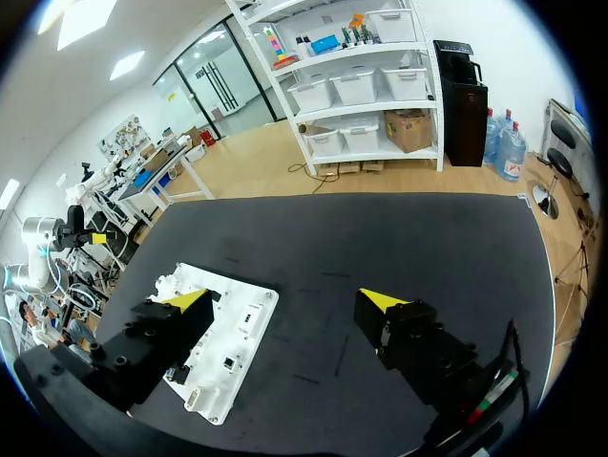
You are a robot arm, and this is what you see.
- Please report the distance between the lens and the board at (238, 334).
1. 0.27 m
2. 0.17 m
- 1
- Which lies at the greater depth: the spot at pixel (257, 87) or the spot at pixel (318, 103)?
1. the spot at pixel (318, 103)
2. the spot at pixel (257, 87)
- 2
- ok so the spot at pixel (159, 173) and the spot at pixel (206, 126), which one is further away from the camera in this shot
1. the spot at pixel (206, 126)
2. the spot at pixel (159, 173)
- 1
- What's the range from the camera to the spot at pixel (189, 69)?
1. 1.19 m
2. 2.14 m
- 2
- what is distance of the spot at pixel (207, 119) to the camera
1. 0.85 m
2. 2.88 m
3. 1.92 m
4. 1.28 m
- 2
